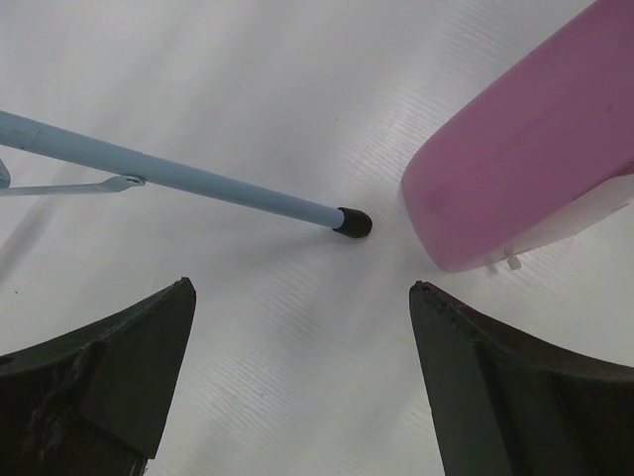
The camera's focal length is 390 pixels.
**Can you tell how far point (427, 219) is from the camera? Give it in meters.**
Its depth is about 0.267 meters.

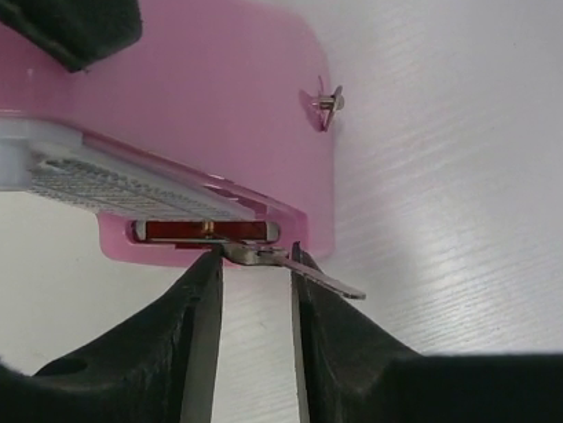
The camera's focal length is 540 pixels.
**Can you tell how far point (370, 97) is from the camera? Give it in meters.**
Its depth is about 0.251 meters.

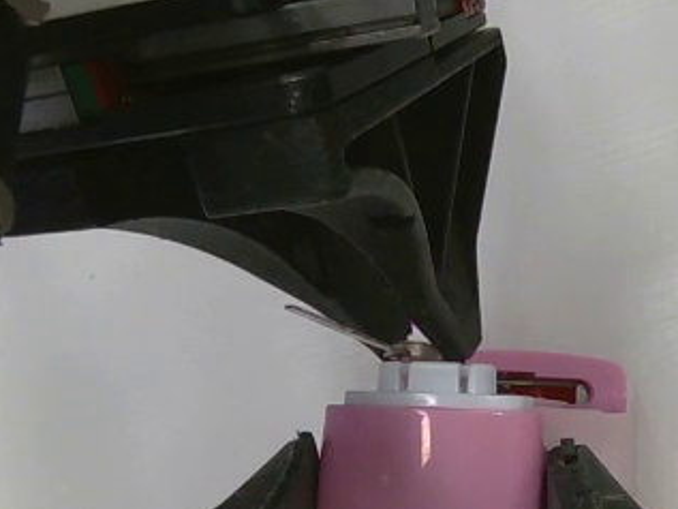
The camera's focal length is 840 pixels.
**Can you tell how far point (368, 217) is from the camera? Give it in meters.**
Its depth is about 0.155 meters.

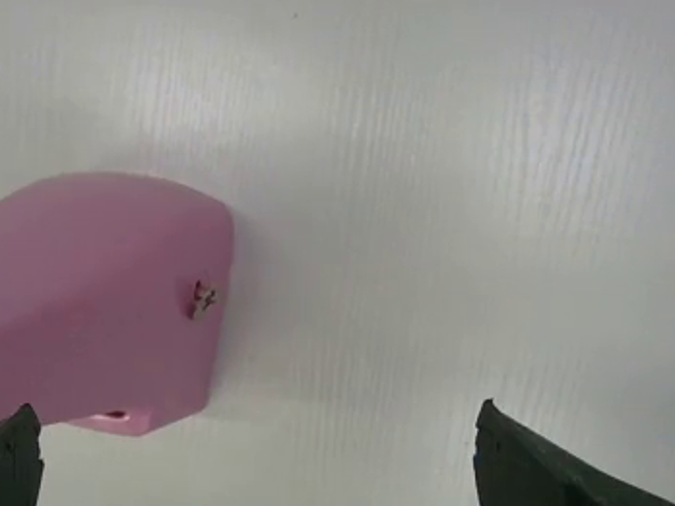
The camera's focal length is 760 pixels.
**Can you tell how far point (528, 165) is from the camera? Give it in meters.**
Its depth is about 0.345 meters.

